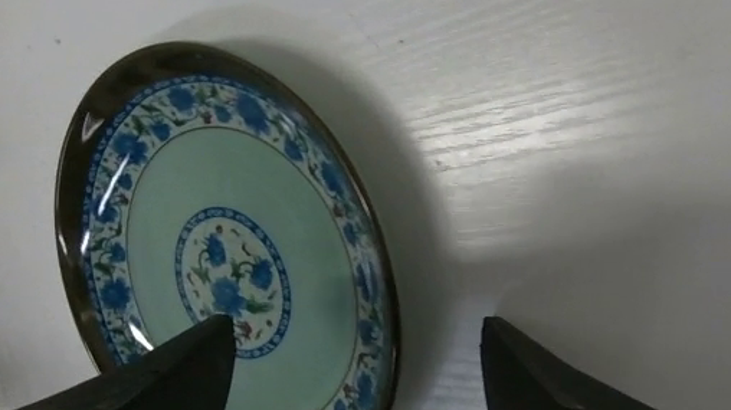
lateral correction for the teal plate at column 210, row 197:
left
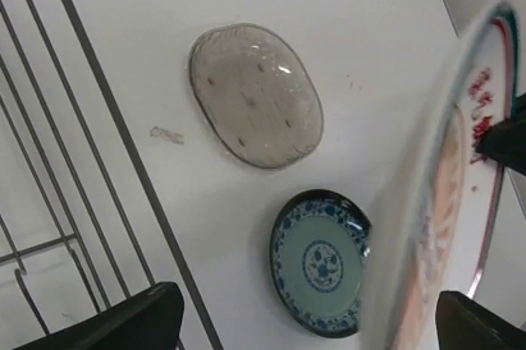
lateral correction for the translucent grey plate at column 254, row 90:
left
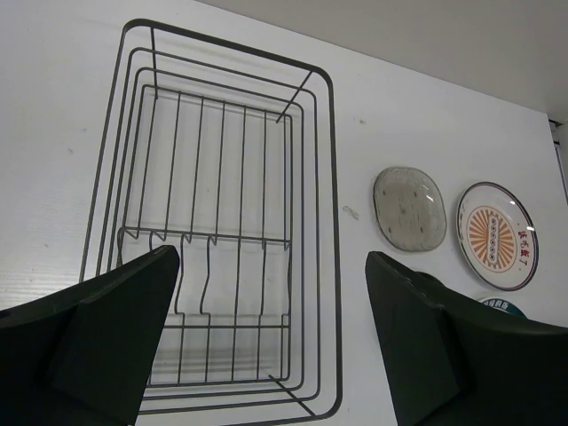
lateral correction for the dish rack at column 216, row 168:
left
